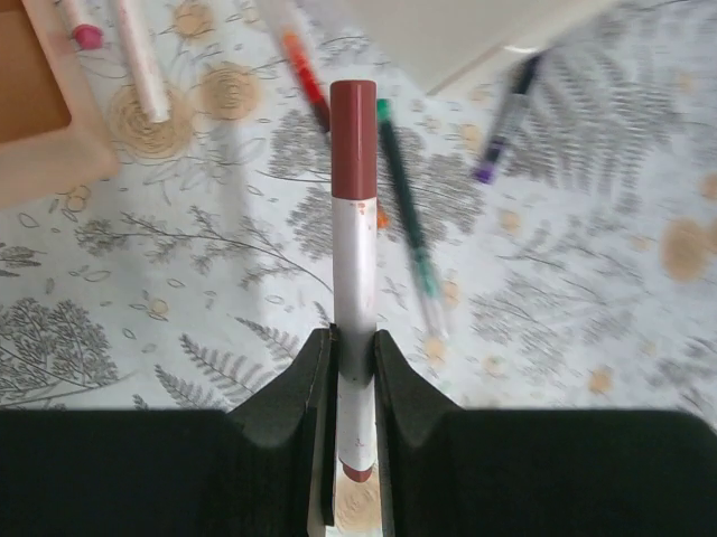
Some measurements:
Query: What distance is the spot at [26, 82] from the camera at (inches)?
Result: Approx. 8.7 in.
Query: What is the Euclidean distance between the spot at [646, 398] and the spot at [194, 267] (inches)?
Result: Approx. 12.8 in.
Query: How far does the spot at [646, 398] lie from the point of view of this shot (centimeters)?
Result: Approx. 34.6 cm.
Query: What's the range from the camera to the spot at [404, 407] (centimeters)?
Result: Approx. 8.3 cm.
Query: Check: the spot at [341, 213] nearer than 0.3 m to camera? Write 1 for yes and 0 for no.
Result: 1
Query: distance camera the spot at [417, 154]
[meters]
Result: Approx. 0.283 m.
